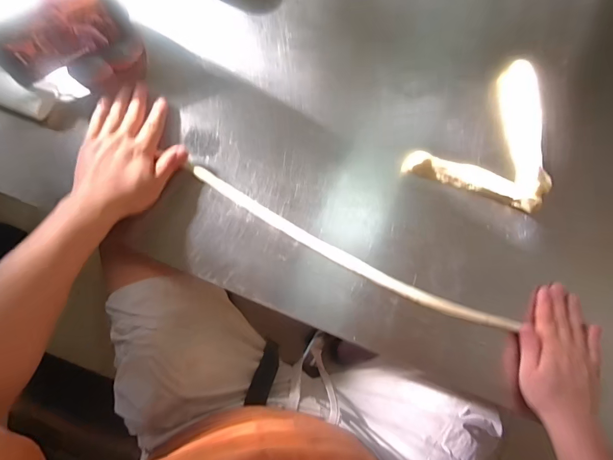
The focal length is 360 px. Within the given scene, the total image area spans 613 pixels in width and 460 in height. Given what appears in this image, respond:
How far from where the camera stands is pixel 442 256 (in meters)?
0.538

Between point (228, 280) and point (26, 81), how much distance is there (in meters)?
0.382

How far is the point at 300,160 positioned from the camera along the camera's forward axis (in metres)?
0.528

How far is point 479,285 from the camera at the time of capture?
55.2 centimetres

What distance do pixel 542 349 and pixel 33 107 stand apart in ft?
2.546

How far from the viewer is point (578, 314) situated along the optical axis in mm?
522

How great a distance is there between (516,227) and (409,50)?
12.79 inches

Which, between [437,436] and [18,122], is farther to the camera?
[437,436]

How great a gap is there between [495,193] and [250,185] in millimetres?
364

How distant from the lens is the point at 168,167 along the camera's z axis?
1.584 feet

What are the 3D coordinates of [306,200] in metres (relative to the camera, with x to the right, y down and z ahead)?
(0.000, -0.043, 0.521)

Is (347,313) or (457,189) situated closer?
(347,313)

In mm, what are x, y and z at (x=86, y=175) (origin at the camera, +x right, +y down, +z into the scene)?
(-277, -69, 452)

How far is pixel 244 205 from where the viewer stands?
1.656 feet

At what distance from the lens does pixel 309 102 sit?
1.798ft

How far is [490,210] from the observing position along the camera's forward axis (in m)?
0.552

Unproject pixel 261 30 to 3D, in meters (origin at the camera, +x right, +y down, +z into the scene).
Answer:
(-0.069, -0.308, 0.553)

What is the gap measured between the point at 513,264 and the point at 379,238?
0.221m

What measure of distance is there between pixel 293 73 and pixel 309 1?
0.406 feet

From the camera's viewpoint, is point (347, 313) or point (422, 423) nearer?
point (347, 313)

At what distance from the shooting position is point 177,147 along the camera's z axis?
1.591ft
